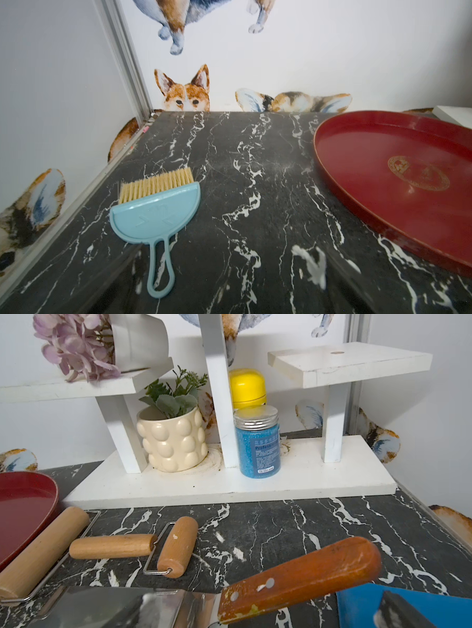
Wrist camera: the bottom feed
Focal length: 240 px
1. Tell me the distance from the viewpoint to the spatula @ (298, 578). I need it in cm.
14.9 cm
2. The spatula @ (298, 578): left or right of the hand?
Right
